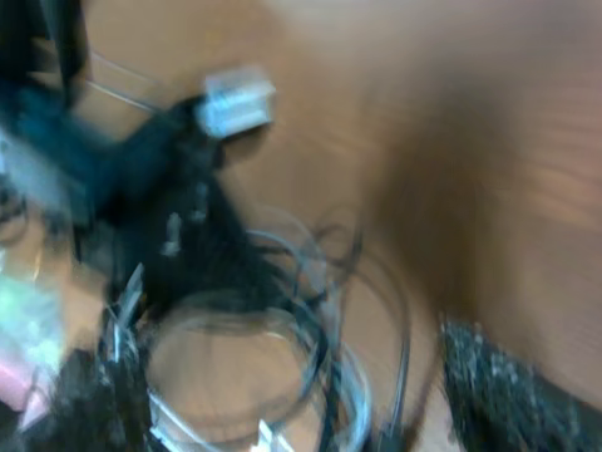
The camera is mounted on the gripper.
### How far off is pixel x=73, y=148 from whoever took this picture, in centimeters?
16.8 cm.

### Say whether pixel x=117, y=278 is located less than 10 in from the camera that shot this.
Yes.

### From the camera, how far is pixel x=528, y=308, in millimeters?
229 mm.

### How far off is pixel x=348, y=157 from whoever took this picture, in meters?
0.388 m.

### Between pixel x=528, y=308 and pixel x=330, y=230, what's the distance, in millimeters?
170 mm.

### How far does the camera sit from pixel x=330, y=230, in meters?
0.360 m.

